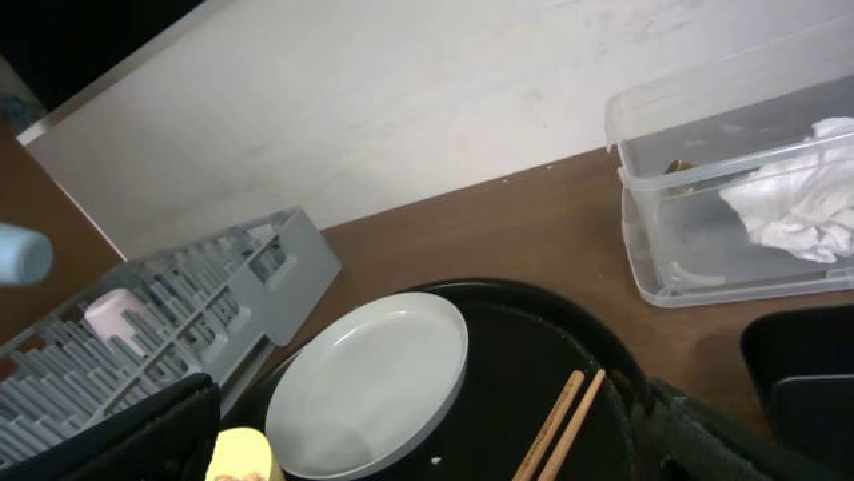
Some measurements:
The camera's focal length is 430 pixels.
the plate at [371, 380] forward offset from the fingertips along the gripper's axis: 221 millimeters.
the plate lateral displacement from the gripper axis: Left 46 millimeters.
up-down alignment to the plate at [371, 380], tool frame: Down 198 millimeters.
